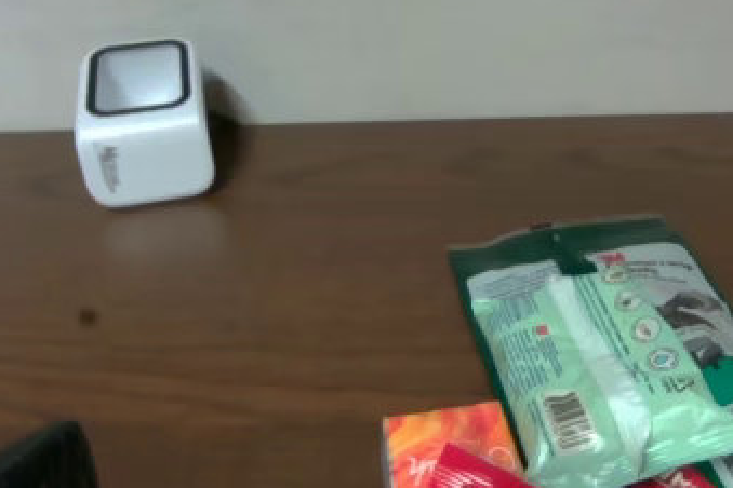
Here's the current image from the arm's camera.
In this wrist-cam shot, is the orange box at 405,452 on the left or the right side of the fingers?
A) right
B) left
B)
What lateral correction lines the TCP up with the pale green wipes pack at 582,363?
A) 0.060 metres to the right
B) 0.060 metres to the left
A)
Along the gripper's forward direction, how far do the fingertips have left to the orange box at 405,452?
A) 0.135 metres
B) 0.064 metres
A)
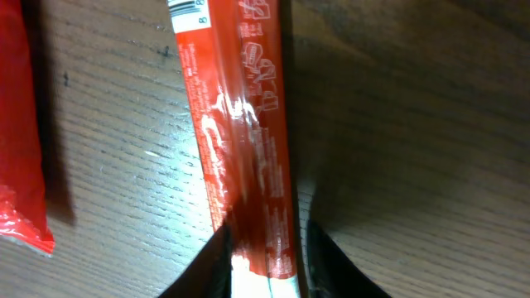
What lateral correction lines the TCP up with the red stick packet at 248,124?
0.004 metres to the left
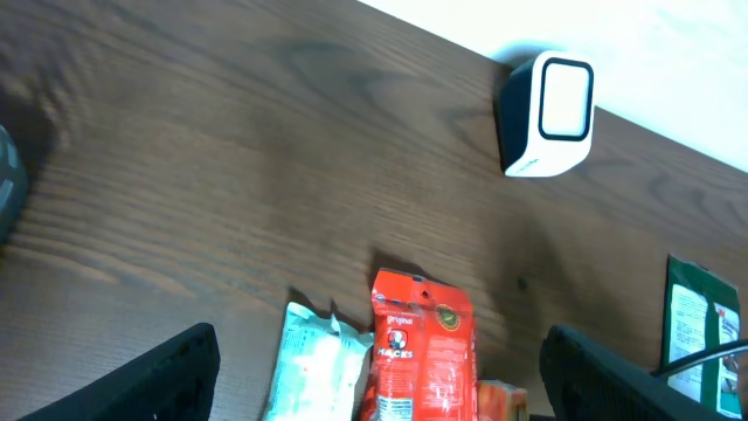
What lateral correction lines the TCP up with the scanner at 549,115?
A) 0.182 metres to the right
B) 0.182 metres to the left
A)
